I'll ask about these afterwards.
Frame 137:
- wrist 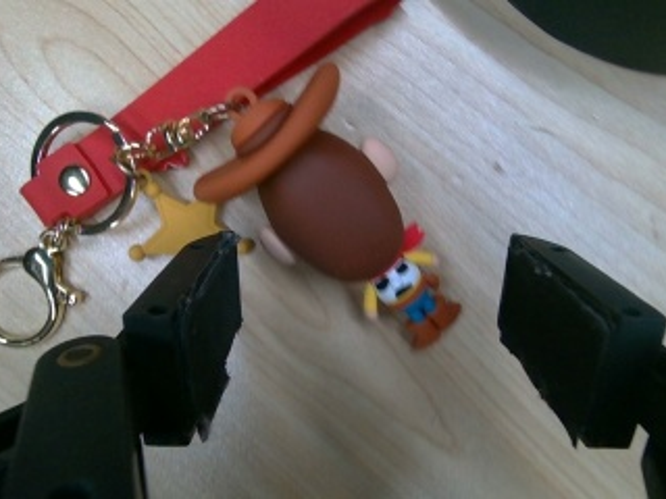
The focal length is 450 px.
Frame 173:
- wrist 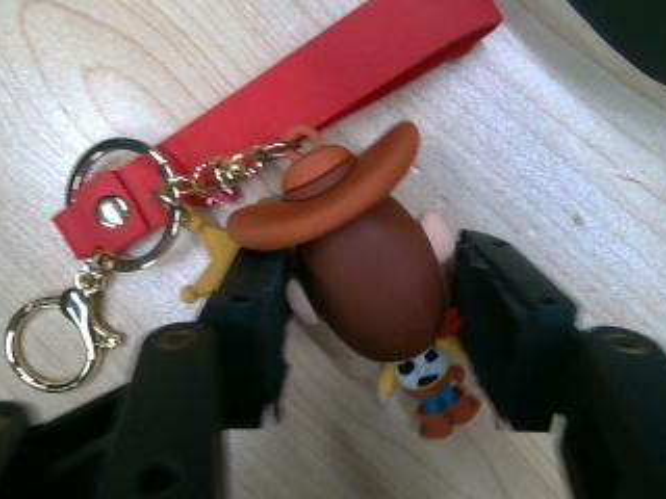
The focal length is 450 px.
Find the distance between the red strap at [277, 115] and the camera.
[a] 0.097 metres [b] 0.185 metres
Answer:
[a]
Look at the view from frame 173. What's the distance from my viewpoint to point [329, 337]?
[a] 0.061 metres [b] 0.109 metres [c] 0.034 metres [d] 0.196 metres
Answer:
[b]
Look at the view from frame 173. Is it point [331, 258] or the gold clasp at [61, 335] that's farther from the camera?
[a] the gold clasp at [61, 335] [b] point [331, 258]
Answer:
[a]
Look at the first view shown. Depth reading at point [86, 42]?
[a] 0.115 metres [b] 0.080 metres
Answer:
[a]
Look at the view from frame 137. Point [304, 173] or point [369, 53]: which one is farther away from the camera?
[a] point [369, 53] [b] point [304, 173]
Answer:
[a]
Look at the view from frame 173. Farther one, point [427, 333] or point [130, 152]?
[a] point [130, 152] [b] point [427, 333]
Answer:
[a]
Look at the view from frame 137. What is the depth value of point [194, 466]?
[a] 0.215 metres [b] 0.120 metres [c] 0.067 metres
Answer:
[b]
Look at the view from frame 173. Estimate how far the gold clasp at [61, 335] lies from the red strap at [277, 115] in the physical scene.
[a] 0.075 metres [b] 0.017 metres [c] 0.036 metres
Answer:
[a]
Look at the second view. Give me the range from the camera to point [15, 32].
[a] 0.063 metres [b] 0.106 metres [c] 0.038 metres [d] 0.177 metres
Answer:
[b]
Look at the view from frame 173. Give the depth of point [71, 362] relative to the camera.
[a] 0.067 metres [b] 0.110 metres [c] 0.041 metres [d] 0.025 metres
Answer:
[b]
